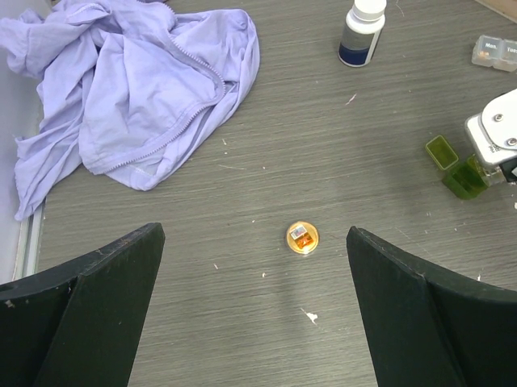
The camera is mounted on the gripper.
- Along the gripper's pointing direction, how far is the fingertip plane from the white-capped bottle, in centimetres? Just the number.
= 33.5
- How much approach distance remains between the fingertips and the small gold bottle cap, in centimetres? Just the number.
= 10.9
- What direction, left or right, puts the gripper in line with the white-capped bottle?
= right
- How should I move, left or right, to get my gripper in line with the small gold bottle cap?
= right
